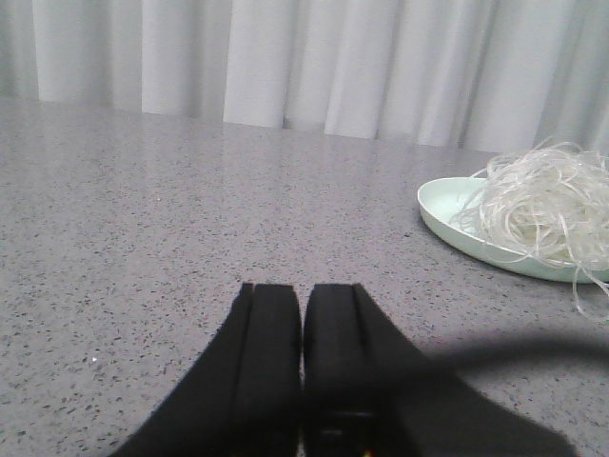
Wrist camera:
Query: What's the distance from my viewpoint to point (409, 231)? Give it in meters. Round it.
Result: 0.40 m
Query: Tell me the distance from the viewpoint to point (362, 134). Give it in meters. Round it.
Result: 0.72 m
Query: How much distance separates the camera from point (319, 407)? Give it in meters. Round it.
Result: 0.08 m
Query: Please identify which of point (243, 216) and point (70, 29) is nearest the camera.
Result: point (243, 216)
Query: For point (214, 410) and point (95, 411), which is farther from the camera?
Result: point (95, 411)
